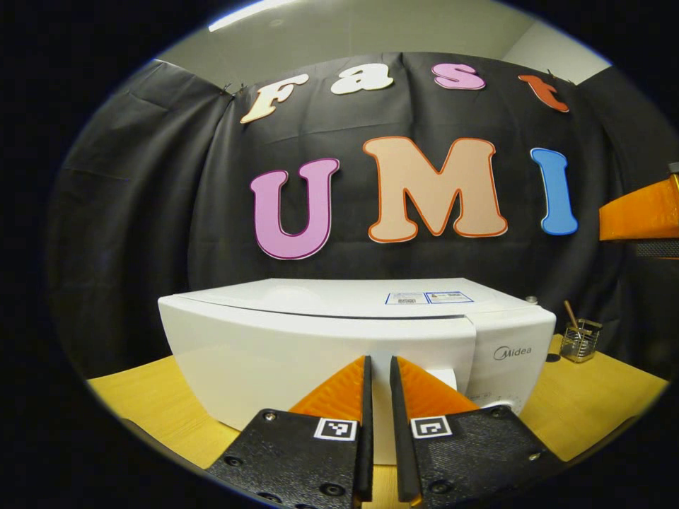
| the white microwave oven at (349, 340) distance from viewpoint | 13.7cm |
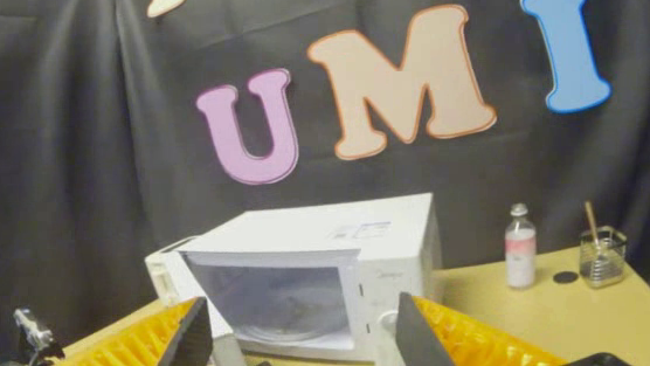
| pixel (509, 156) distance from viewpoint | 73.6cm |
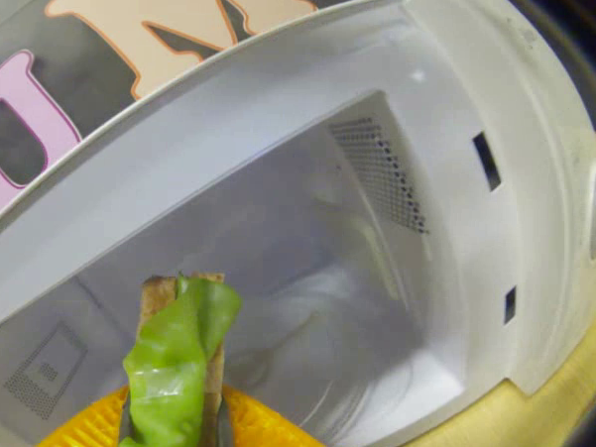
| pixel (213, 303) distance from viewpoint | 11.9cm |
